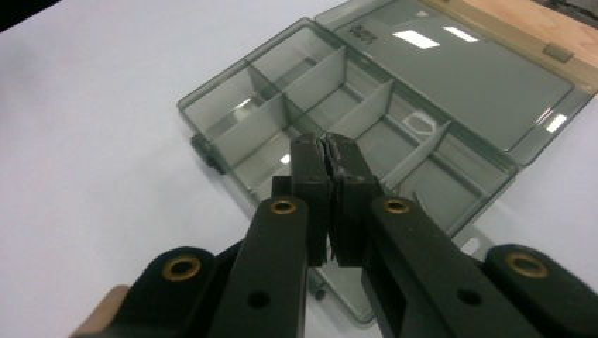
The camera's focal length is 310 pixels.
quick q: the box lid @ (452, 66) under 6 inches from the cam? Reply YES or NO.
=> NO
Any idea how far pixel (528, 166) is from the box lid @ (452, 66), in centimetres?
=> around 10.2 centimetres
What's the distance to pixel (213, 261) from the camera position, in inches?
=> around 2.4 inches
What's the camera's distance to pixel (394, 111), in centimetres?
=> around 24.9 centimetres
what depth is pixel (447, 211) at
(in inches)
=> around 8.3 inches
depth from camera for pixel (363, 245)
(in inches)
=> around 3.3 inches
